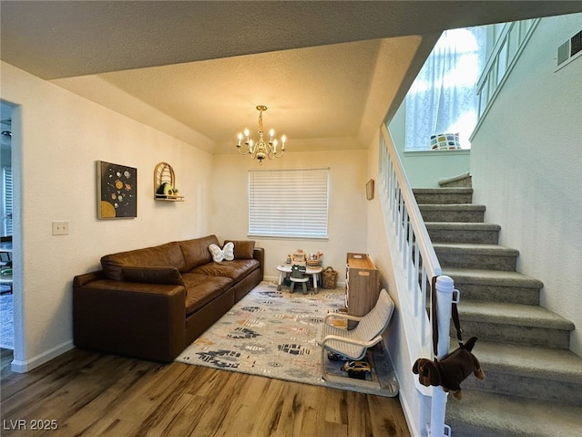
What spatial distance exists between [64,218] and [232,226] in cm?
280

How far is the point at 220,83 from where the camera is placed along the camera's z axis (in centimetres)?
232

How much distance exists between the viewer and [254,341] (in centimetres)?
249

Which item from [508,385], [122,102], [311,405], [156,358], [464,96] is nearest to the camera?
[508,385]

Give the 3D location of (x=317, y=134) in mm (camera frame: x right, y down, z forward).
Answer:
(427, -1349, 3865)

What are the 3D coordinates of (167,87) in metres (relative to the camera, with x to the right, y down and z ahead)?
(-1.25, -1.32, 2.43)

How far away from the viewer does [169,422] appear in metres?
1.54

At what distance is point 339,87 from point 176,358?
299cm

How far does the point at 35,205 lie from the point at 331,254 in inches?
152

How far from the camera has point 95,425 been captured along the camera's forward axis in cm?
150

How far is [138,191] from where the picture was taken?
315 centimetres

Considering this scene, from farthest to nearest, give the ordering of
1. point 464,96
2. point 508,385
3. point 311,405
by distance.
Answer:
point 464,96 → point 311,405 → point 508,385

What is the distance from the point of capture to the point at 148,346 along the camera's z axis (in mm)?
2113

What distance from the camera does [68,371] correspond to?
1993 mm

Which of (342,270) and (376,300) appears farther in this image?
(342,270)

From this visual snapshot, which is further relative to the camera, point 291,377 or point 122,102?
point 122,102

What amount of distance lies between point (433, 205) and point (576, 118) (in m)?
1.20

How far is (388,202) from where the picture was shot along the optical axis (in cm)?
250

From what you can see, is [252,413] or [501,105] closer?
[252,413]

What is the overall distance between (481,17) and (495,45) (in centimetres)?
210

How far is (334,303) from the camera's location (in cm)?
358

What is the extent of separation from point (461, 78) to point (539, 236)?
3.47 m

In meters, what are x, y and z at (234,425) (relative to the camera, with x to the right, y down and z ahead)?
(-0.36, 1.32, 1.53)
